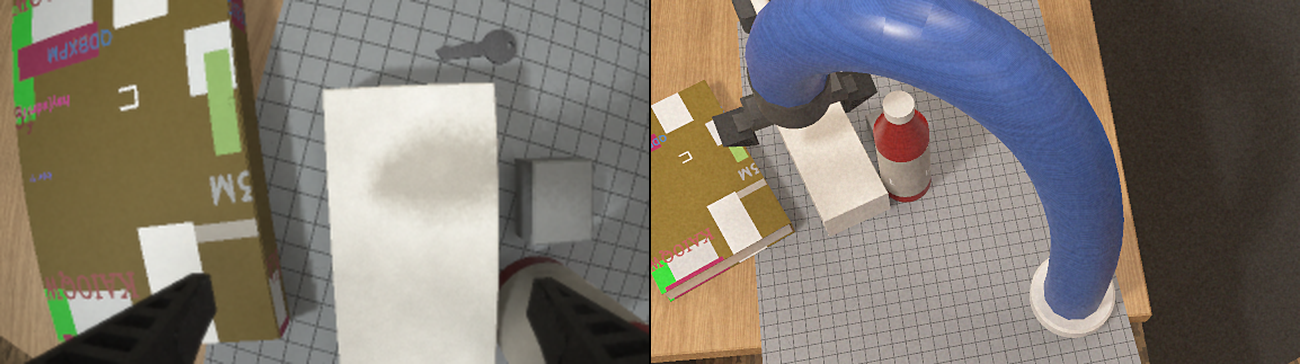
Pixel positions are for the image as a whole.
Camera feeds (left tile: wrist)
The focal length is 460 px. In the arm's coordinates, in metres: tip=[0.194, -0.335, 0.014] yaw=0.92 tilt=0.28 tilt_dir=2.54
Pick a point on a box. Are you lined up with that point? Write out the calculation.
Box: pixel (414, 234)
Going straight down, the gripper lands at: (374, 240)
Gap right in the picture: about 0.018 m
Gap up in the picture: about 0.003 m
Picture right, in the arm's axes = (cos(yaw), sin(yaw)) = (cos(0.92), sin(0.92)) = (0.606, 0.796)
Picture up, in the arm's axes = (-sin(yaw), cos(yaw)) = (-0.796, 0.606)
Move = gap right * picture right + gap up * picture up = 0.018 * (0.606, 0.796) + 0.003 * (-0.796, 0.606) = (0.009, 0.016) m
New position = tip + move = (0.194, -0.335) + (0.009, 0.016) = (0.203, -0.319) m
Distance to move = sqrt(0.009^2 + 0.016^2) = 0.018 m
Lined up (within 0.02 m)? 0.018 < 0.02, so yes
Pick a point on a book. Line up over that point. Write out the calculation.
Book: pixel (145, 137)
Going straight down, the gripper lands at: (374, 240)
Gap right in the picture: about -0.117 m
Gap up in the picture: about 0.044 m
Picture right, in the arm's axes = (cos(yaw), sin(yaw)) = (cos(0.92), sin(0.92)) = (0.606, 0.796)
Picture up, in the arm's axes = (-sin(yaw), cos(yaw)) = (-0.796, 0.606)
Move = gap right * picture right + gap up * picture up = -0.117 * (0.606, 0.796) + 0.044 * (-0.796, 0.606) = (-0.106, -0.066) m
New position = tip + move = (0.194, -0.335) + (-0.106, -0.066) = (0.088, -0.401) m
Distance to move = sqrt((-0.106)^2 + (-0.066)^2) = 0.125 m
Already lined up (within 0.02 m)? 0.125 >= 0.02, so no
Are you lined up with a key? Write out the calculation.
Key: pixel (483, 48)
Going straight down, the gripper lands at: (374, 240)
Gap right in the picture: about 0.056 m
Gap up in the picture: about 0.093 m
Picture right, in the arm's axes = (cos(yaw), sin(yaw)) = (cos(0.92), sin(0.92)) = (0.606, 0.796)
Picture up, in the arm's axes = (-sin(yaw), cos(yaw)) = (-0.796, 0.606)
Move = gap right * picture right + gap up * picture up = 0.056 * (0.606, 0.796) + 0.093 * (-0.796, 0.606) = (-0.040, 0.101) m
New position = tip + move = (0.194, -0.335) + (-0.040, 0.101) = (0.154, -0.234) m
Distance to move = sqrt((-0.040)^2 + 0.101^2) = 0.109 m
Lined up (within 0.02 m)? 0.109 >= 0.02, so no
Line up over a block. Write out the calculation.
Block: pixel (552, 200)
Going straight down, the gripper lands at: (374, 240)
Gap right in the picture: about 0.086 m
Gap up in the picture: about 0.016 m
Picture right, in the arm's axes = (cos(yaw), sin(yaw)) = (cos(0.92), sin(0.92)) = (0.606, 0.796)
Picture up, in the arm's axes = (-sin(yaw), cos(yaw)) = (-0.796, 0.606)
Move = gap right * picture right + gap up * picture up = 0.086 * (0.606, 0.796) + 0.016 * (-0.796, 0.606) = (0.039, 0.078) m
New position = tip + move = (0.194, -0.335) + (0.039, 0.078) = (0.233, -0.257) m
Distance to move = sqrt(0.039^2 + 0.078^2) = 0.087 m
Already lined up (within 0.02 m)? 0.087 >= 0.02, so no
